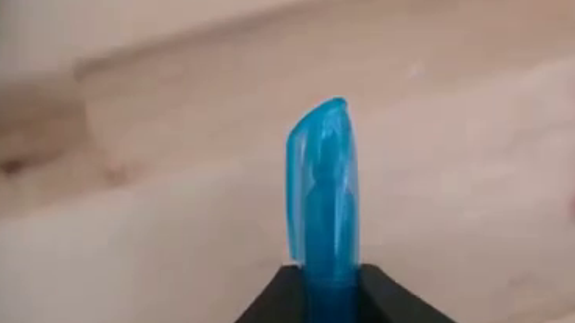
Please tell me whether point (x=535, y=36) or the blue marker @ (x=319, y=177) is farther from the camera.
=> Point (x=535, y=36)
